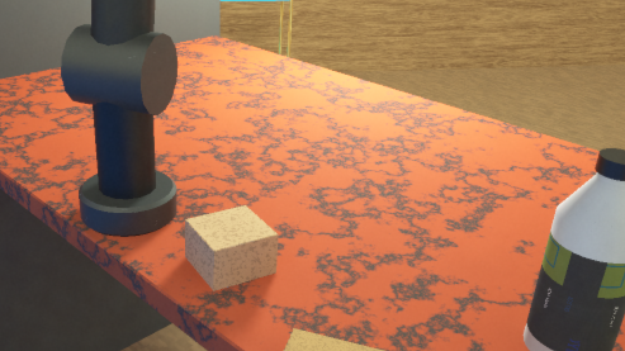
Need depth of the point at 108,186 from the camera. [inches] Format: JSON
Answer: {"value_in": 27.1}
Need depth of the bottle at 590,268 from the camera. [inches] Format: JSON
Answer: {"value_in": 20.6}
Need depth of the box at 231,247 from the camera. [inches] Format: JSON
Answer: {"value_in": 23.9}
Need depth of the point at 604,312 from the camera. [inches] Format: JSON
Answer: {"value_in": 21.2}
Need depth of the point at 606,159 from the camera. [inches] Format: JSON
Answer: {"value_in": 20.1}
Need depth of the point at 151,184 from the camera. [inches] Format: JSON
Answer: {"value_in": 27.8}
